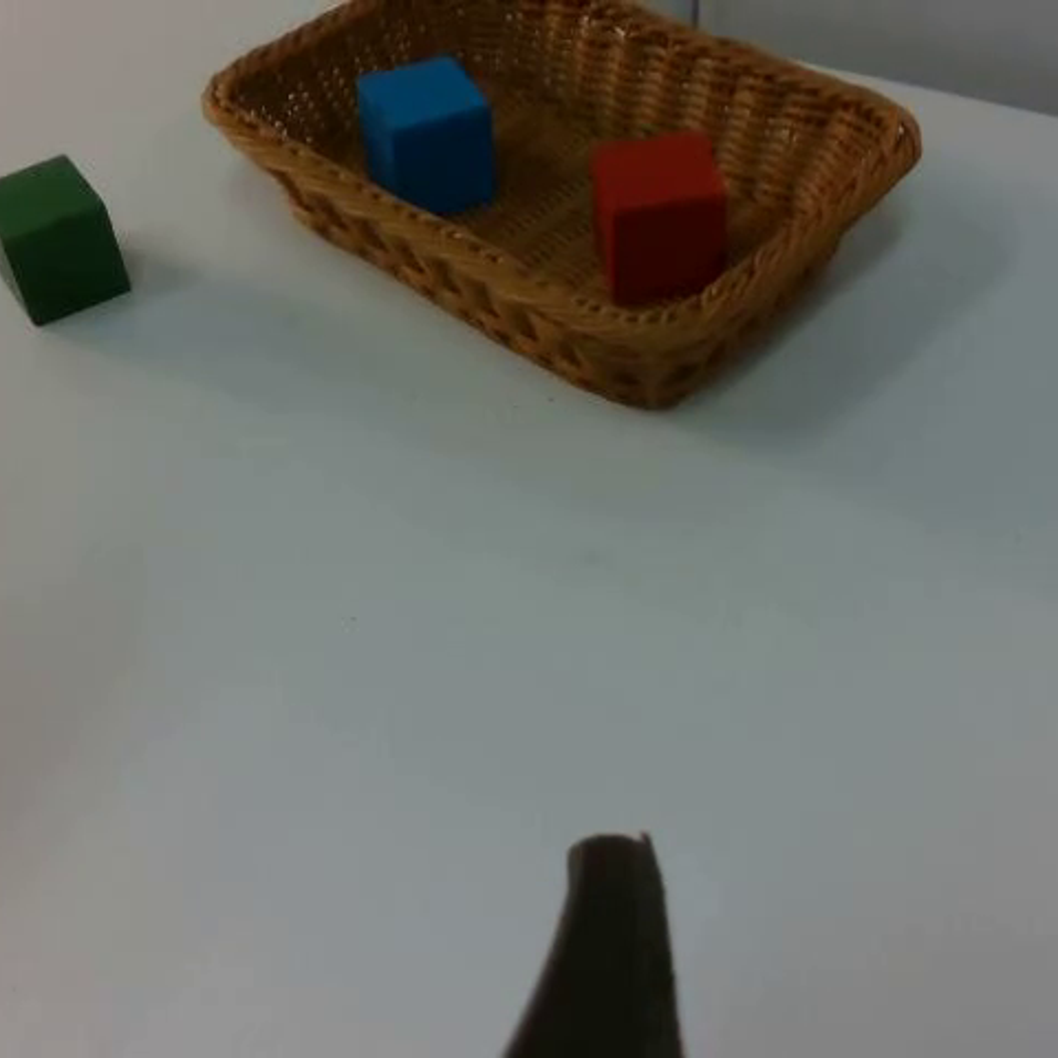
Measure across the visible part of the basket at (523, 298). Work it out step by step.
Physical span ≈ 29.1 cm
Edge pixels: (243, 56), (816, 273)
Span in the image = √((816 - 243)² + (273 - 56)²) = 613 px
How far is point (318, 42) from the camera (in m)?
0.658
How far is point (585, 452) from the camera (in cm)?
54.9
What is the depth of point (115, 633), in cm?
50.2
